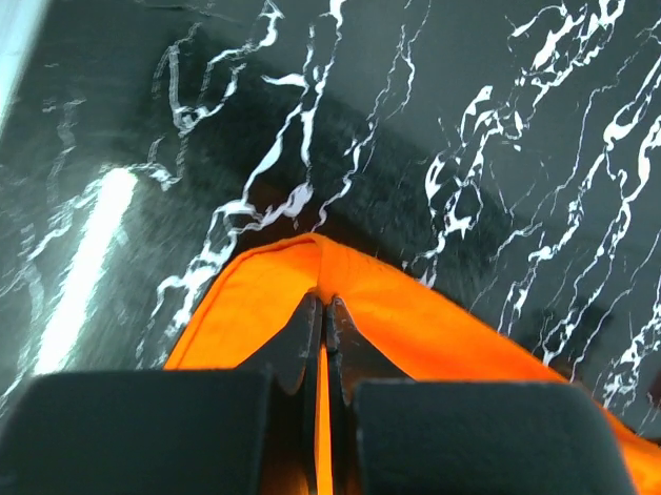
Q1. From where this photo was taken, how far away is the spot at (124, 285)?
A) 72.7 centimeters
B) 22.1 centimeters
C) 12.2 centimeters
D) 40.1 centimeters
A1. B) 22.1 centimeters

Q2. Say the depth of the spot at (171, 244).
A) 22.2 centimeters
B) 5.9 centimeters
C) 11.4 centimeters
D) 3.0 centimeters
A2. A) 22.2 centimeters

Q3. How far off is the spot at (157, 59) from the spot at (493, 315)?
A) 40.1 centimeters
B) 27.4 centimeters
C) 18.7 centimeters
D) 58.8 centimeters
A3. B) 27.4 centimeters

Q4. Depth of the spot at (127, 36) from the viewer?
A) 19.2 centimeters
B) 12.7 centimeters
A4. A) 19.2 centimeters

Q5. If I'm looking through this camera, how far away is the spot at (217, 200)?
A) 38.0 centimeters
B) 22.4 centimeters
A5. B) 22.4 centimeters

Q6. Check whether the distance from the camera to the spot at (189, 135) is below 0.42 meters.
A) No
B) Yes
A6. B) Yes

